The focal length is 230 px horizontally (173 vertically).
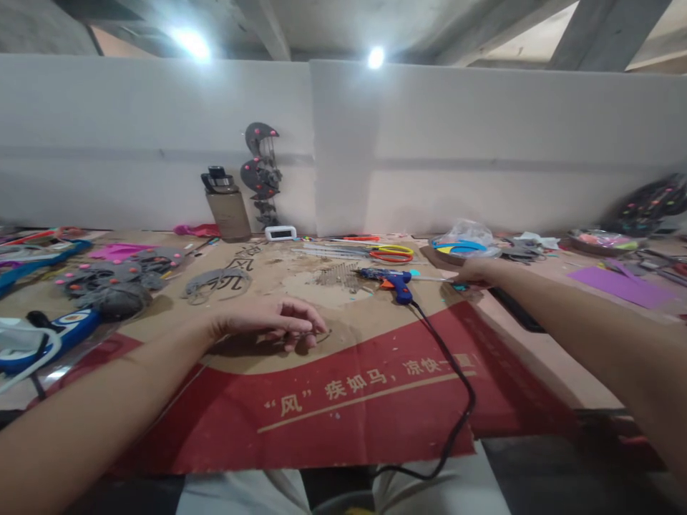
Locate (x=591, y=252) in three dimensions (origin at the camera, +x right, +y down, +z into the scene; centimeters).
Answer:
(71.2, -2.0, 66.9)

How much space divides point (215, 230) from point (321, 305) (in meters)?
0.48

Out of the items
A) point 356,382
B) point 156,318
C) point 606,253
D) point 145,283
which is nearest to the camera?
point 356,382

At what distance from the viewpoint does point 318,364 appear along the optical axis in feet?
0.94

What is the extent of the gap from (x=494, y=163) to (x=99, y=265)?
953 mm

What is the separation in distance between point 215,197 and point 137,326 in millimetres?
406

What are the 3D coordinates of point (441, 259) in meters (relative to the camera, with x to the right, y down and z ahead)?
(0.251, 0.006, 0.587)

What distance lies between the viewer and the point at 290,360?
289 mm

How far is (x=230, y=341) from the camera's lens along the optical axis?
31.0 cm

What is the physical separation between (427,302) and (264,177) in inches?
20.27

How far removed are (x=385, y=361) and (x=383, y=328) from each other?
0.07 m

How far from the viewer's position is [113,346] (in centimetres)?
29.4

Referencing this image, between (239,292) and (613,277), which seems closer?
(239,292)

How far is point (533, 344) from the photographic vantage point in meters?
0.34

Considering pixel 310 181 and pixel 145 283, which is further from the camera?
pixel 310 181

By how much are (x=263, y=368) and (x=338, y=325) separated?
0.12 metres

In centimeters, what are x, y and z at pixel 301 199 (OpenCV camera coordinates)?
(-11.2, -20.3, 59.5)

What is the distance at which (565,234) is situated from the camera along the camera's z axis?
71.7 centimetres

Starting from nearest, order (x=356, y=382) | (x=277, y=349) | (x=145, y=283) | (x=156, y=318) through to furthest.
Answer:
(x=356, y=382) → (x=277, y=349) → (x=156, y=318) → (x=145, y=283)

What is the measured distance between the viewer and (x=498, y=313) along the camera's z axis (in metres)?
0.41

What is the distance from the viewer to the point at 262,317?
10.56 inches

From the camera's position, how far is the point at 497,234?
0.79m

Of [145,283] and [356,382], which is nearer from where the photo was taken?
[356,382]
